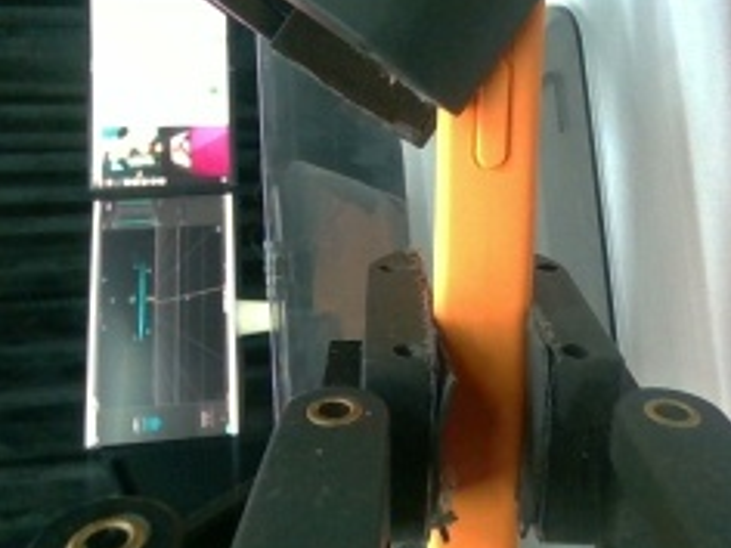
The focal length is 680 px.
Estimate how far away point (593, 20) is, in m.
0.202
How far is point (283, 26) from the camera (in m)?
0.143
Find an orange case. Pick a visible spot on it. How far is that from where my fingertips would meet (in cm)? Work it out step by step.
Where the fingertips would meet: pixel (459, 308), depth ~ 11.4 cm
Orange case: pixel (487, 140), depth ~ 8.3 cm
Forward = object depth - fingertip depth = 8.3 - 11.4 = -3.1 cm
Right of the fingertips ~ 0.1 cm
Down from the fingertips ~ -2.3 cm
Distance = sqrt(forward**2 + right**2 + down**2) = sqrt((-3.1)**2 + 0.1**2 + (-2.3)**2) = 3.9 cm
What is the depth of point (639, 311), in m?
0.187
